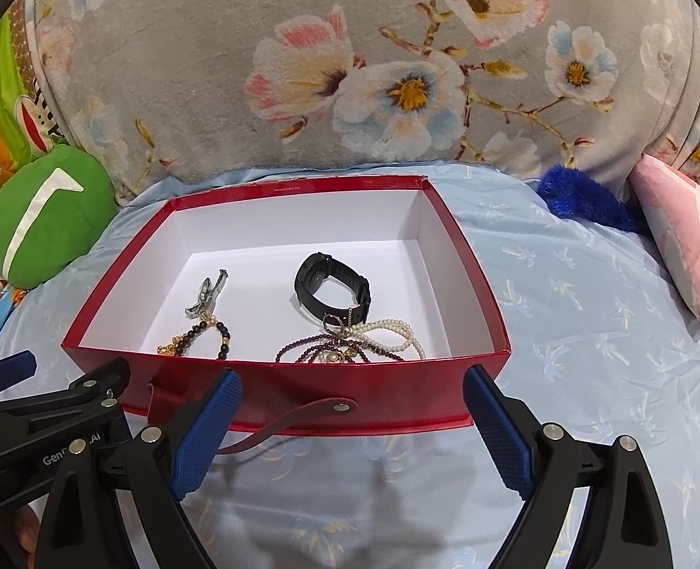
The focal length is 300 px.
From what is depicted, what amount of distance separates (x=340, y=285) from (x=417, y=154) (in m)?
0.318

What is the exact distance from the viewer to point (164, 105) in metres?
0.380

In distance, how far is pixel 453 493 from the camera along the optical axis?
0.160 metres

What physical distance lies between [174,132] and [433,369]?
0.559 m

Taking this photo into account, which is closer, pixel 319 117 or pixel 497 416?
pixel 497 416

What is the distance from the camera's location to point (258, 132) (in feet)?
1.495

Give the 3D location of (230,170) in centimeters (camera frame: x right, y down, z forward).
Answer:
(-22.9, -21.9, 51.3)

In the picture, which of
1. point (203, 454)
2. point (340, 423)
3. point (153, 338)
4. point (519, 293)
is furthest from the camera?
point (519, 293)

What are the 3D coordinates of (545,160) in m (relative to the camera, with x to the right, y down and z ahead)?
(0.375, -0.240, 0.450)

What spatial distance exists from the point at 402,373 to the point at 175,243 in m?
0.341

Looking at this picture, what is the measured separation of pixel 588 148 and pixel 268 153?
60.8 cm

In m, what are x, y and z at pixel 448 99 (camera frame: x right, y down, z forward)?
(0.157, -0.300, 0.399)

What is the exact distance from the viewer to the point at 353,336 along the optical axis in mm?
268

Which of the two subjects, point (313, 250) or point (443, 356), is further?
point (313, 250)

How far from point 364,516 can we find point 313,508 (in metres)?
0.035

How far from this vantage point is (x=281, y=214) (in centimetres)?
35.3

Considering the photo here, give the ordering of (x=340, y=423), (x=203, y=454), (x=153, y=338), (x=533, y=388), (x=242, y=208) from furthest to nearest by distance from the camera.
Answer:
(x=242, y=208)
(x=153, y=338)
(x=533, y=388)
(x=340, y=423)
(x=203, y=454)

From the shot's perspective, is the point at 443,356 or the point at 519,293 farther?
the point at 519,293

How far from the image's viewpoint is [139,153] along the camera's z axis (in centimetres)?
44.5

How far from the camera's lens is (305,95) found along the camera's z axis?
0.404 meters

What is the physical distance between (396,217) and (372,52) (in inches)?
10.33

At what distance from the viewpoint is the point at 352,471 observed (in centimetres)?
18.0

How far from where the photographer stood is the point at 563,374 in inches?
8.66
